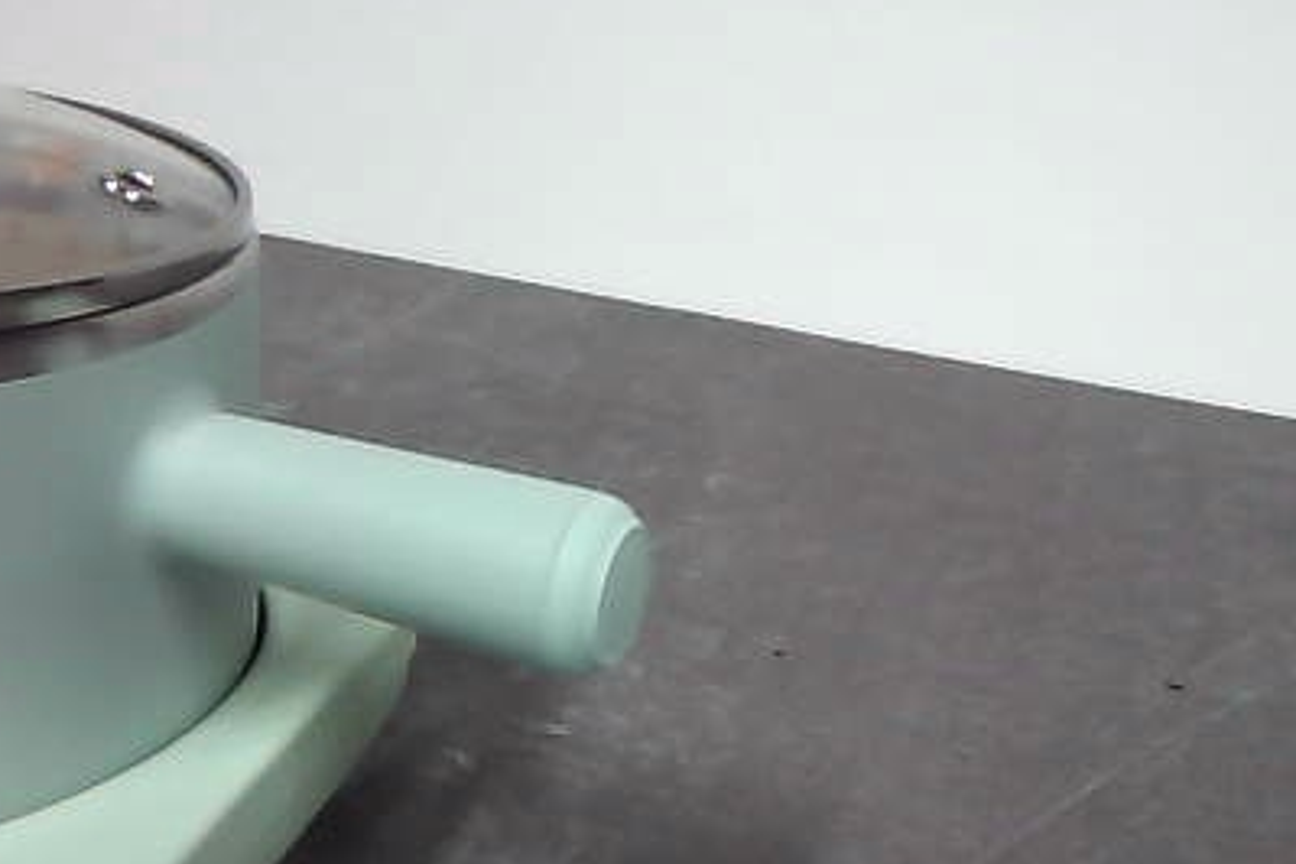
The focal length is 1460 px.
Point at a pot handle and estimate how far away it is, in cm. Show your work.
Pixel: (394, 537)
Opposite edges: (135, 463), (643, 598)
Apparent span = sqrt((643 - 135)^2 + (598 - 463)^2) = 526 px
True span: about 8.7 cm
Distance from the camera = focal length * true span / apparent span = 1460 * 8.7 / 526 = 24.1 cm
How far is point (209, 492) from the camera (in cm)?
24.5
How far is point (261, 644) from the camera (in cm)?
30.7
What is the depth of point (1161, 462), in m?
0.646
